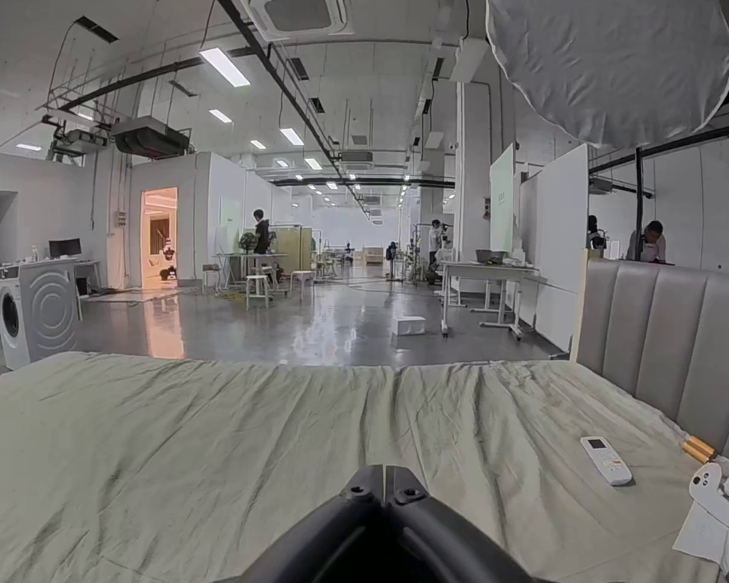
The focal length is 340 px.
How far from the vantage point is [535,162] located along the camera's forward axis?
6200mm

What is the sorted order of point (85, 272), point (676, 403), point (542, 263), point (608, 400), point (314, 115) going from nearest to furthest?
1. point (676, 403)
2. point (608, 400)
3. point (542, 263)
4. point (85, 272)
5. point (314, 115)

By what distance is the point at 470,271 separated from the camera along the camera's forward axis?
129.52 inches

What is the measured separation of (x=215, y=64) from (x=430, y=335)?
4399 mm

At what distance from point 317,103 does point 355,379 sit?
26.215 feet

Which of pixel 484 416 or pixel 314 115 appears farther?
pixel 314 115

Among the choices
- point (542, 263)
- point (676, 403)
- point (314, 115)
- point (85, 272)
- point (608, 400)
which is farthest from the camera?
point (314, 115)

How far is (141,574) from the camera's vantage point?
0.241 m

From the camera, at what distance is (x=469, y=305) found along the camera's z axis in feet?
16.310

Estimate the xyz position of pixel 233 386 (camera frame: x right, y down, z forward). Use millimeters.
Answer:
(-340, 239, 818)

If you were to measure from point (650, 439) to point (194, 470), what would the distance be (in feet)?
2.802

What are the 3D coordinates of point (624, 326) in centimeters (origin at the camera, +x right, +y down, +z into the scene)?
(69.7, 8.0, 74.1)

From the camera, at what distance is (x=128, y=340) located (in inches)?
120.86

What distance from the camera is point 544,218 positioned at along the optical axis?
123.42 inches

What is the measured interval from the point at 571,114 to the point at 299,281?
241.49 inches

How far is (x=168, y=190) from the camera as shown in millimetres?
6579

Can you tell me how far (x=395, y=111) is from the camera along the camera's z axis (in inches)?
287.30

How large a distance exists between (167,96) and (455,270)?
6.865m

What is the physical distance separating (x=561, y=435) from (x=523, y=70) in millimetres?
1153

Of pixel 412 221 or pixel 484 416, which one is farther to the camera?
pixel 412 221

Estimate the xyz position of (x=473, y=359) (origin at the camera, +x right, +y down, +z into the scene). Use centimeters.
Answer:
(85.0, 52.6, 253.1)

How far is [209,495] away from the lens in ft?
1.329
